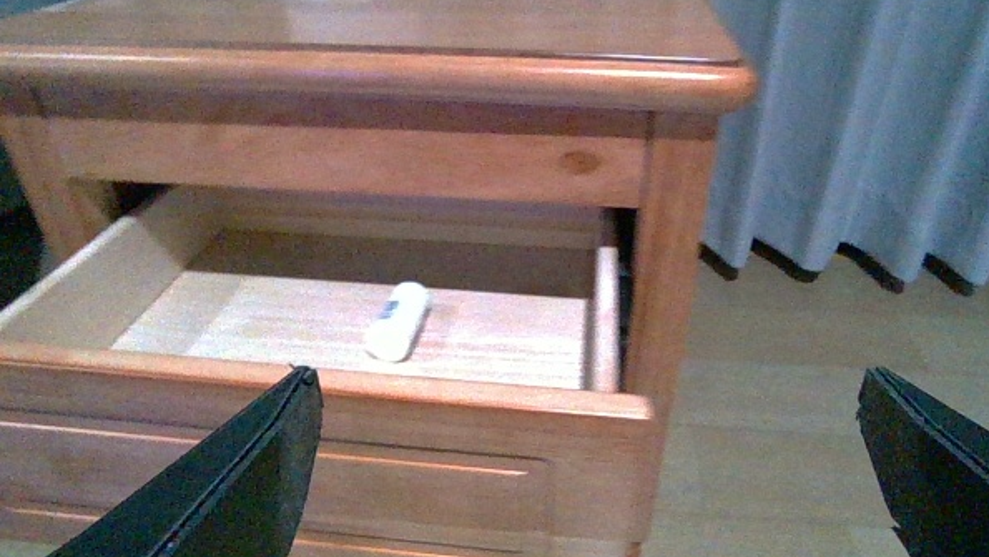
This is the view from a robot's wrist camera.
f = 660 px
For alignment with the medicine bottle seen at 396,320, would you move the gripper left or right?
Left.

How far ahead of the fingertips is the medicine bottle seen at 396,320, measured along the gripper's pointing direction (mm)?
296 mm.

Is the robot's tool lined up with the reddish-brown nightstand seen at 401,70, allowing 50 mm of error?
Nope.

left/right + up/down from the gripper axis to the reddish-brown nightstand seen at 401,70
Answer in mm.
80 mm to the left; 28 mm down.

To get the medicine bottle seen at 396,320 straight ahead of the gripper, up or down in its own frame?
Down.

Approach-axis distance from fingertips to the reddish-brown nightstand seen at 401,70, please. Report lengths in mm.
280 mm.

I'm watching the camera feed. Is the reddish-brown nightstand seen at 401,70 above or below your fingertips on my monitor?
Above.

